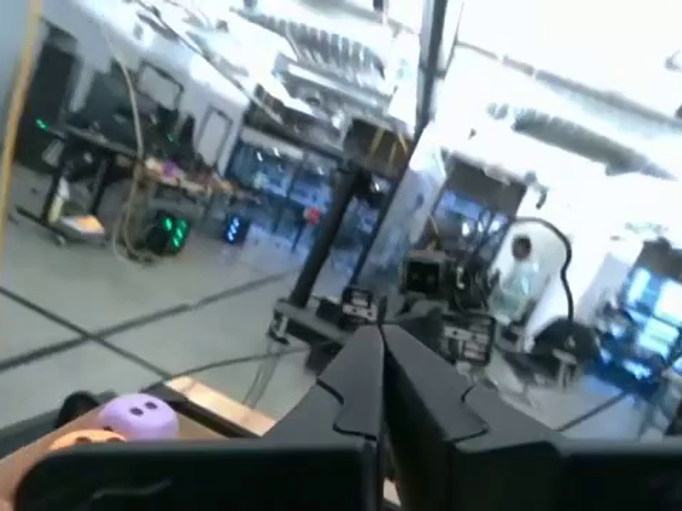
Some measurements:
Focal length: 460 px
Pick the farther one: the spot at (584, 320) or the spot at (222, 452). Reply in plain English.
The spot at (584, 320) is the farther one.
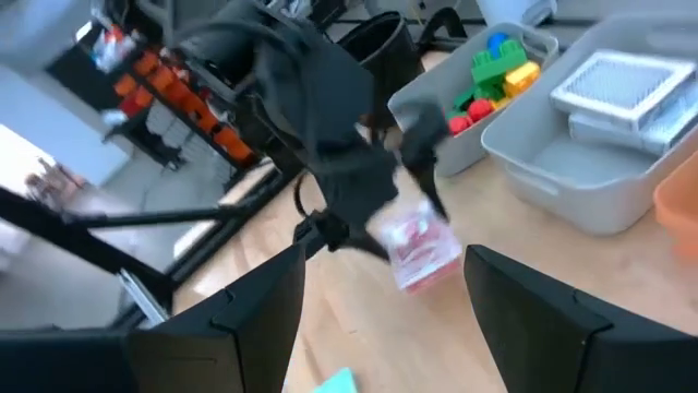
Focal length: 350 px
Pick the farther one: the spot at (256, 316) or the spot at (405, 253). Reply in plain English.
The spot at (405, 253) is the farther one.
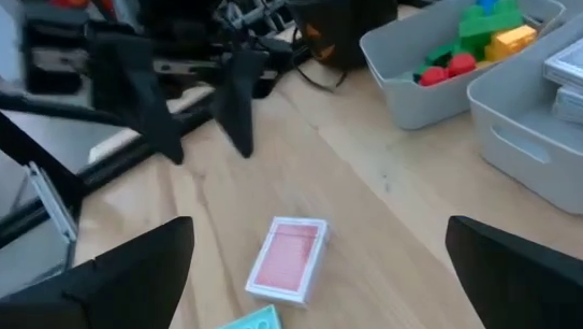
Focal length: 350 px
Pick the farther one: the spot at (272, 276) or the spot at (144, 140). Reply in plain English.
The spot at (144, 140) is the farther one.
